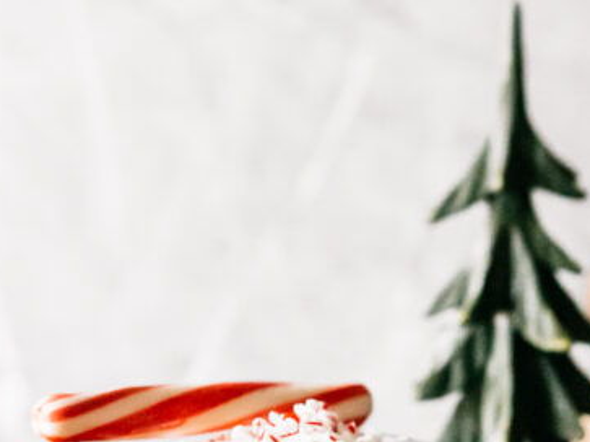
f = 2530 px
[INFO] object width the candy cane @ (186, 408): 1.0 centimetres
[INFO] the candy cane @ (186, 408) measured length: 7.5 centimetres
